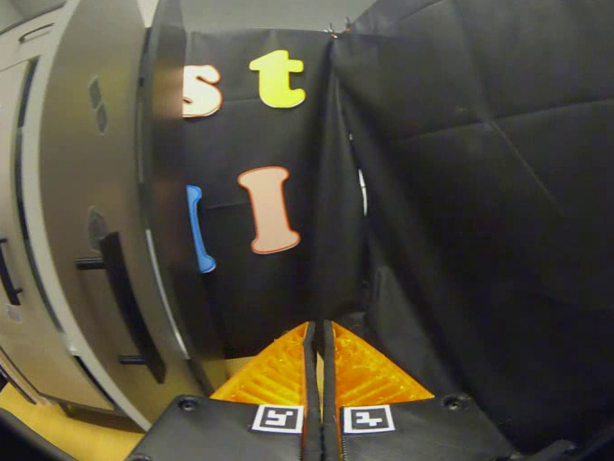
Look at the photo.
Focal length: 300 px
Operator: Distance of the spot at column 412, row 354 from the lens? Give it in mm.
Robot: 895 millimetres
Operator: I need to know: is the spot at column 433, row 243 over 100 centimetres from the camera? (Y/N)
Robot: N
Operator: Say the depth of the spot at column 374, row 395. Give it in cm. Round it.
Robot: 8 centimetres
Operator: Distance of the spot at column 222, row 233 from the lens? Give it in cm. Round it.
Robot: 90 centimetres
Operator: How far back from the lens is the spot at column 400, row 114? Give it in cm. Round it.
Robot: 72 centimetres
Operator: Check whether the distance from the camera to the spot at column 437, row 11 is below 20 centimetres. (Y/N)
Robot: N
